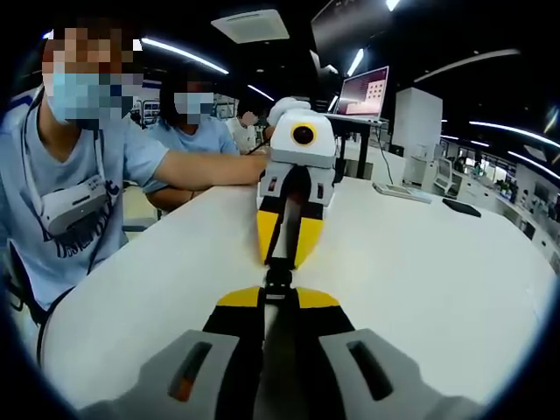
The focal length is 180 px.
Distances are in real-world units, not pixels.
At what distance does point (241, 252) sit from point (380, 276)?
0.133 meters

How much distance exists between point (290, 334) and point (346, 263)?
0.092 meters

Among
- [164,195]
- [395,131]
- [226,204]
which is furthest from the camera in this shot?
[395,131]

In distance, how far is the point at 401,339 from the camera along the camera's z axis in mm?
81

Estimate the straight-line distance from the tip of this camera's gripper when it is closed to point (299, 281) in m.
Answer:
0.014

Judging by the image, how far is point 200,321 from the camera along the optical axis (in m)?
0.096

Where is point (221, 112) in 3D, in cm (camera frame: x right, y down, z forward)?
(-174.6, -291.2, 486.4)

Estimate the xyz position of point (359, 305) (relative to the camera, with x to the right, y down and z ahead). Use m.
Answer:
(0.060, 0.073, 0.115)

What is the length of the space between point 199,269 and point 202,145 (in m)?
0.561

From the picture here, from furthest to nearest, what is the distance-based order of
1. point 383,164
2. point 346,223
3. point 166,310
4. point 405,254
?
point 383,164 → point 346,223 → point 405,254 → point 166,310

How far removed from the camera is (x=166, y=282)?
12.1 cm

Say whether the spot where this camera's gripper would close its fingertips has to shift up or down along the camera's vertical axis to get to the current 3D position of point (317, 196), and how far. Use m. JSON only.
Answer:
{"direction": "up", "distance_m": 0.068}

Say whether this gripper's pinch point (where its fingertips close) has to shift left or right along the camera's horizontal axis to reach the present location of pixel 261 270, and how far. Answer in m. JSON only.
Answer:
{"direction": "left", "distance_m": 0.027}

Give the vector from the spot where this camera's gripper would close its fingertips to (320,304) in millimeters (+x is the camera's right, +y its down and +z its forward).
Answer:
(12, -2, -38)

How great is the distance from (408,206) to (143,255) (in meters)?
0.449

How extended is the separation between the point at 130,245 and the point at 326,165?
9.57 inches

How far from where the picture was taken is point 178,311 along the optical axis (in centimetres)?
9.9

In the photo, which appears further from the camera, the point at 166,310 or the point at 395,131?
the point at 395,131

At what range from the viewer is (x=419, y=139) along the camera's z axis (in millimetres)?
3271

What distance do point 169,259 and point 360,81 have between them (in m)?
0.912

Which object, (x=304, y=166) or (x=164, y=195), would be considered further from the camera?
(x=164, y=195)

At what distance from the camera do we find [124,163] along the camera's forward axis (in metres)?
0.300

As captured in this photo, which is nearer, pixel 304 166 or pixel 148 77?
pixel 304 166

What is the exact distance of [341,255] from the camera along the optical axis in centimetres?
17.3

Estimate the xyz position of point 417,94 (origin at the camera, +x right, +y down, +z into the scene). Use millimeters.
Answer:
(3458, -2848, 2916)

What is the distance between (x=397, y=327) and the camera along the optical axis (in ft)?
0.296

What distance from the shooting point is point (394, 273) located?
5.71 inches
